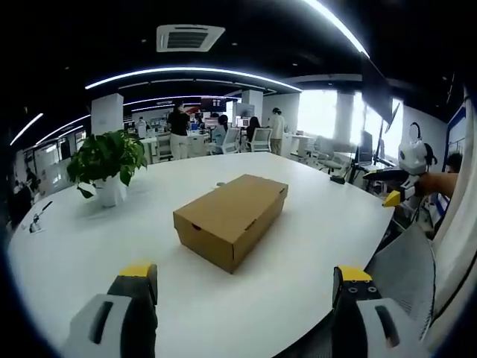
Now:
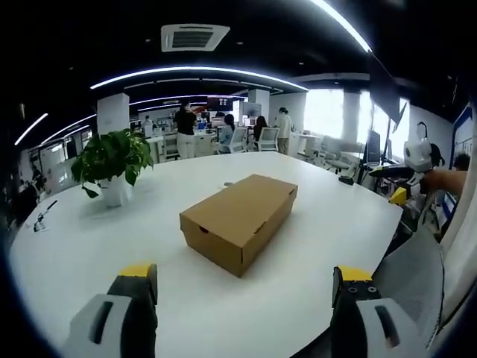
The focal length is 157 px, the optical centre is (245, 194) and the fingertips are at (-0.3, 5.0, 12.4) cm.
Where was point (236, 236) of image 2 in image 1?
[227, 233]
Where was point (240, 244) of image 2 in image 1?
[231, 240]
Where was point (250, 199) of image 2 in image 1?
[241, 198]
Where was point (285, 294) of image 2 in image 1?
[276, 291]
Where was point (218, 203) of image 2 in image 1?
[210, 202]
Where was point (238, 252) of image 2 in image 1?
[229, 248]
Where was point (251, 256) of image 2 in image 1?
[242, 254]
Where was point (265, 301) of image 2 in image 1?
[257, 297]
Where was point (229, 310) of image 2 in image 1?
[222, 306]
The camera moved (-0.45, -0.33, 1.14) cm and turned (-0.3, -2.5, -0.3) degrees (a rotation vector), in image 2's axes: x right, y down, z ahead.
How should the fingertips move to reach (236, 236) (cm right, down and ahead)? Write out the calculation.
Match in image 1: (227, 233)
Lens distortion: small
Without the rotation = (227, 233) rotated by (0.3, 2.5, 0.3) degrees = (234, 232)
Parallax in y = 232 - 236 = -4 px, too small to triangulate
Depth ≈ 25.2 cm
Right of the camera ≈ -1.6 cm
Down from the camera ≈ 6.9 cm
Offset = (right, down, depth) - fingertips = (-1.6, 6.9, 25.2) - (-0.3, 5.0, 12.4) = (-1.3, 1.9, 12.8) cm
Between the fingers? no
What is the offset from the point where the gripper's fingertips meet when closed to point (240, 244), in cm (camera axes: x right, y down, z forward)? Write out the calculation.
Match in image 1: (231, 240)
Lens distortion: small
Without the rotation = (231, 240) rotated by (0.3, 2.5, 0.3) degrees = (238, 239)
Parallax in y = 239 - 244 = -5 px, too small to triangulate
Depth ≈ 23.5 cm
Right of the camera ≈ -0.8 cm
Down from the camera ≈ 7.7 cm
Offset = (right, down, depth) - fingertips = (-0.8, 7.7, 23.5) - (-0.3, 5.0, 12.4) = (-0.5, 2.7, 11.1) cm
Between the fingers? no
